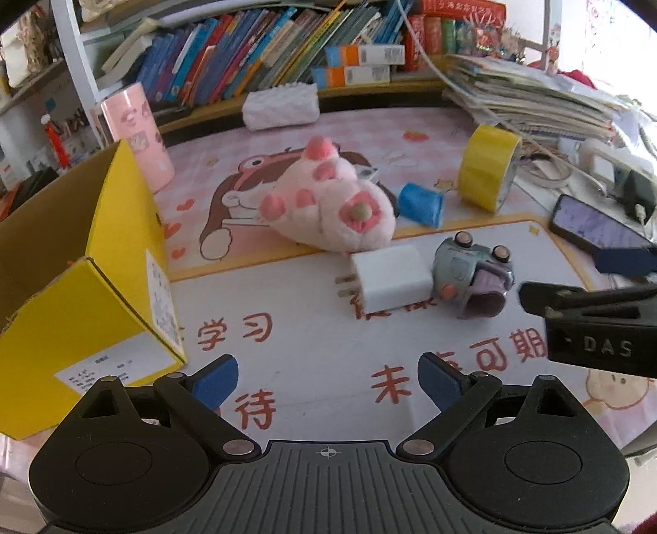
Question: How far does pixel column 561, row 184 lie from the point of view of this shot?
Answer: I'd estimate 29 centimetres.

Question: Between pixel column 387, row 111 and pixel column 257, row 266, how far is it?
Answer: It comes to 39 centimetres.

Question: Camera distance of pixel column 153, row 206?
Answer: 29 centimetres or so.

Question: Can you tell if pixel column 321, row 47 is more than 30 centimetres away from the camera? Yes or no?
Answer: Yes

